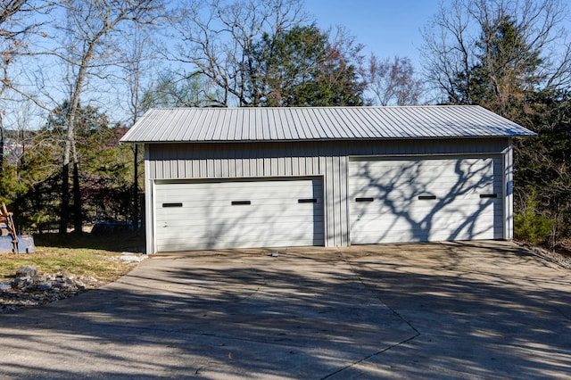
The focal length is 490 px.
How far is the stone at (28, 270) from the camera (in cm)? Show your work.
Edge pixels: (15, 272), (37, 271)
Real size ≈ 38.9 cm
Apparent size = sqrt((37 - 15)^2 + (272 - 271)^2) = 22 px
Distance = focal length * real size / apparent size = 490 * 38.9 / 22 = 866.4 cm
